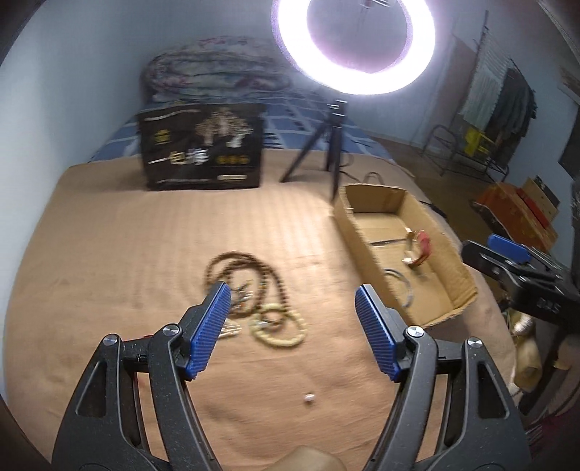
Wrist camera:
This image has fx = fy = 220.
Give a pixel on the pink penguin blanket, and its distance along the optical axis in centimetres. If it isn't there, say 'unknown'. unknown
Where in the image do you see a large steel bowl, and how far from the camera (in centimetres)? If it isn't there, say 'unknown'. unknown
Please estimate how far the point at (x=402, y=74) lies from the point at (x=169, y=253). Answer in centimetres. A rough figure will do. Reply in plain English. Taking depth into account, the point at (x=402, y=74) and the point at (x=169, y=253) are 48cm apart.
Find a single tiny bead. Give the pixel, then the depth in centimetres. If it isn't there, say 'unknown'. (x=309, y=397), 19cm
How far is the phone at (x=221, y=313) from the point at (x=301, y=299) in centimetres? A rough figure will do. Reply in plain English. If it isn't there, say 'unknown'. unknown
